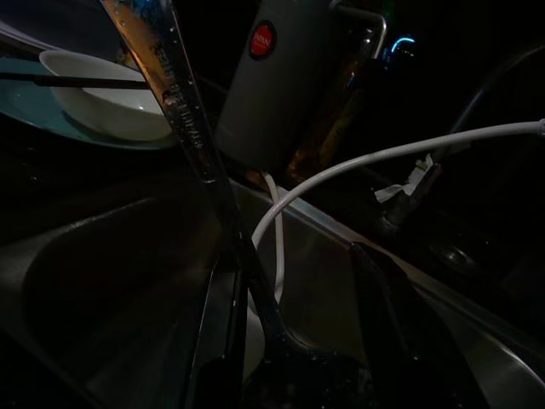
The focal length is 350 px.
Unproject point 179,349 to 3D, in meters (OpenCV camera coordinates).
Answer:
(-0.019, 0.030, 0.069)

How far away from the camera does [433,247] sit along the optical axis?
0.520 metres

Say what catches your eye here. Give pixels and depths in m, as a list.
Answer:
- spoon (183, 111): 0.076 m

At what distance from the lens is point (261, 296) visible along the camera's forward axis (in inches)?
4.16

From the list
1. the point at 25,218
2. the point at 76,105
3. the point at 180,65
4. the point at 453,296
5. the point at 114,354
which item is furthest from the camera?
the point at 453,296

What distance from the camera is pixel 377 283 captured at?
0.281 feet

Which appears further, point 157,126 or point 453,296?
point 453,296

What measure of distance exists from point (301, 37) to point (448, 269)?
1.227 feet

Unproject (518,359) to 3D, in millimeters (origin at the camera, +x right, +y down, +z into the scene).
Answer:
(300, 193, 423)

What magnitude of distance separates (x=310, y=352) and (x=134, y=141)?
1.036 feet

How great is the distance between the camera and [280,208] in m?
0.392

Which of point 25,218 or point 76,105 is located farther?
point 76,105

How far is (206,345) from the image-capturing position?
68 millimetres

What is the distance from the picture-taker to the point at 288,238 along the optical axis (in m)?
0.512

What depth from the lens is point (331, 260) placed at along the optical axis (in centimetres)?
49.7

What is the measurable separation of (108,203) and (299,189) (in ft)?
0.655

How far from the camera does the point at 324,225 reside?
501 millimetres

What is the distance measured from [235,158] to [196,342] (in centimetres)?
43.6
